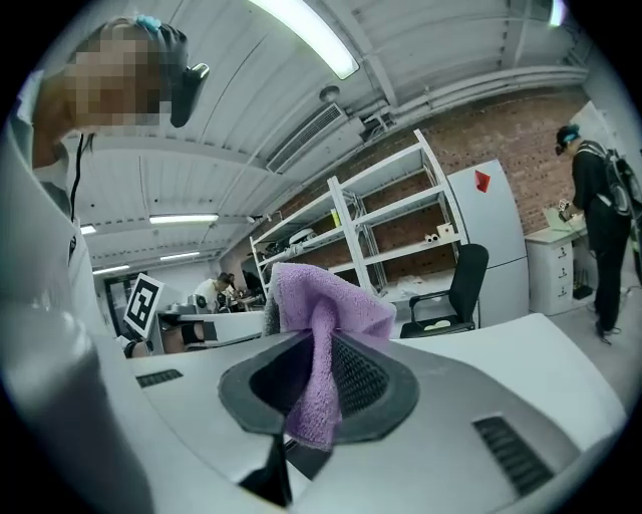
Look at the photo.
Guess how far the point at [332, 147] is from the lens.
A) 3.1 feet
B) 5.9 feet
B
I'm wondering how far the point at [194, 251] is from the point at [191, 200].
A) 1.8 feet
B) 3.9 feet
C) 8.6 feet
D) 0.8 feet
C
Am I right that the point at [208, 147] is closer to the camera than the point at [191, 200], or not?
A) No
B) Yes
B
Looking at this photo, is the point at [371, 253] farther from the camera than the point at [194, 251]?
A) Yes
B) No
B
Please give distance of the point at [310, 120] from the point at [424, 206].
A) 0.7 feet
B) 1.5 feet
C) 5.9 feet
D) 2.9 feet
C
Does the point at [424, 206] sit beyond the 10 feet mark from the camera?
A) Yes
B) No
B
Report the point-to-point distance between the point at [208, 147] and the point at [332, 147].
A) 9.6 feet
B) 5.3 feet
B
